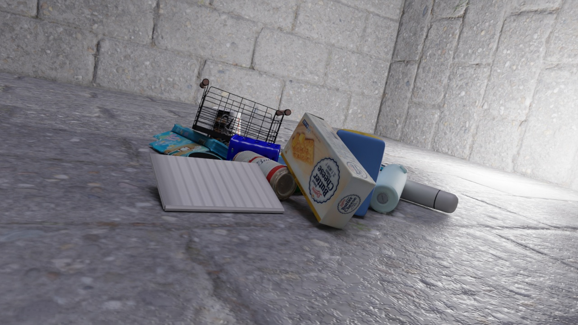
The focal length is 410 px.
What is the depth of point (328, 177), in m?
0.718
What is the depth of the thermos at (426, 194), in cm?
105.0
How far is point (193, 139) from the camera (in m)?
1.047
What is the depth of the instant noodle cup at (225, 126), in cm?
123.7
